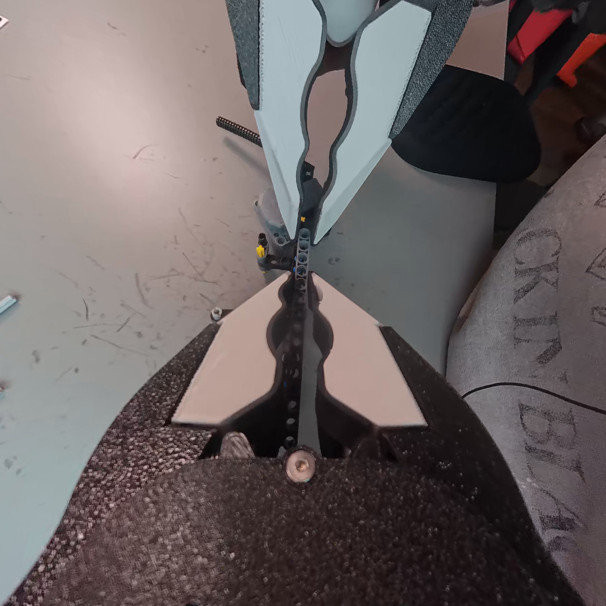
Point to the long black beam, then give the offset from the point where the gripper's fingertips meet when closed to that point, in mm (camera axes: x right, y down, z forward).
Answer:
(302, 259), offset (0, -11, -6)

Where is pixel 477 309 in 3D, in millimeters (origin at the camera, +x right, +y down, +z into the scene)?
(142, 6, 206)

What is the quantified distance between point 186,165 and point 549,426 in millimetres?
306

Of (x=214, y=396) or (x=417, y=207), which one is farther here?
(x=417, y=207)

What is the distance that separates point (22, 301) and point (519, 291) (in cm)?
33.4

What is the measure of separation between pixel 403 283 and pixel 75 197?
25.6cm

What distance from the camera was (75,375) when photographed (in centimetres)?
15.4

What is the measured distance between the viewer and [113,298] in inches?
6.62

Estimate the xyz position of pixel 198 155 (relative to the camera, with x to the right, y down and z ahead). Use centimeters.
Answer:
(-8.5, -11.9, 20.5)

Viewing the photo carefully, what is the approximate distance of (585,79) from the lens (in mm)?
1746

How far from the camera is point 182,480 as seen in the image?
0.049 meters

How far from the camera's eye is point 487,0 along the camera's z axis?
22.7cm

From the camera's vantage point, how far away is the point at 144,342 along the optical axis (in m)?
0.167

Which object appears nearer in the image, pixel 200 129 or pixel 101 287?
pixel 101 287

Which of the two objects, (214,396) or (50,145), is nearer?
(214,396)

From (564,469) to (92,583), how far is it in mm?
214

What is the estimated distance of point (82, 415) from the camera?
0.493 ft

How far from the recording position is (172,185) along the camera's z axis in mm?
195
